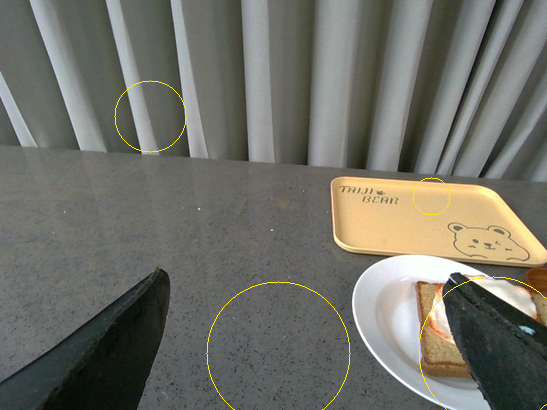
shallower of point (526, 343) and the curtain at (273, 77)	Point (526, 343).
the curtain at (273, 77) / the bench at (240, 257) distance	34 cm.
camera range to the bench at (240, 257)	48 cm.
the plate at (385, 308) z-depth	39 cm.
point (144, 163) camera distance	75 cm.
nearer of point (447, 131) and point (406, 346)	Point (406, 346).
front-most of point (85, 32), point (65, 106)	Point (85, 32).
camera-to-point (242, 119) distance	71 cm.
